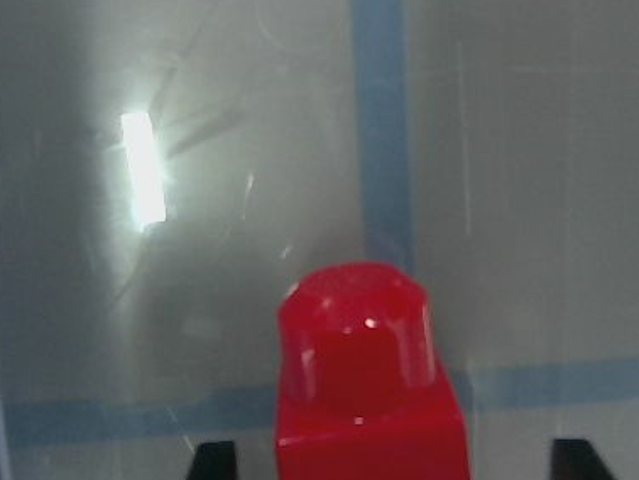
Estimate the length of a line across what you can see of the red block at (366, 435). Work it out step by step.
True span ~ 3.0 cm
Edge pixels: (277, 443), (464, 427)
Span in the image = sqrt((464 - 277)**2 + (443 - 427)**2) = 188 px
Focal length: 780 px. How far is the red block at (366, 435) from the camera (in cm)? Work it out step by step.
Distance from the camera = focal length * true span / span in the image = 780 * 3.0 / 188 = 12.4 cm
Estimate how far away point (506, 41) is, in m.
0.15
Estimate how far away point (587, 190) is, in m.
0.16
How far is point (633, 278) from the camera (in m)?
0.16
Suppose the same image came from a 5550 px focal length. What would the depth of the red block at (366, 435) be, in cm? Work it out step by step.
Distance from the camera = focal length * true span / span in the image = 5550 * 3.0 / 188 = 88.6 cm
